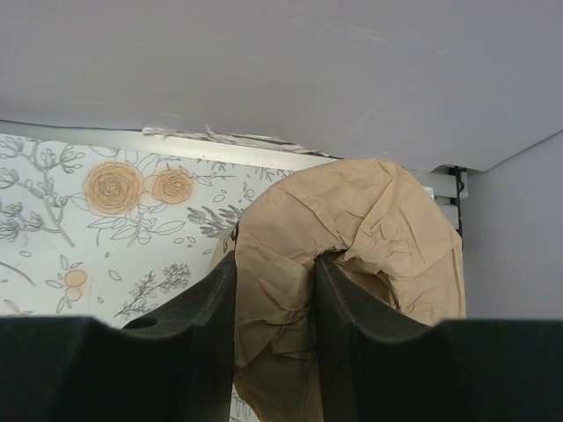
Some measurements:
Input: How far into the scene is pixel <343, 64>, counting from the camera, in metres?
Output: The depth is 0.194 metres.
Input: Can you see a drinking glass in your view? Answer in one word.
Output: No
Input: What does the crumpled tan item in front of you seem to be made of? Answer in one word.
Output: Paper
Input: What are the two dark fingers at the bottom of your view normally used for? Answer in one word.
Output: Gripping
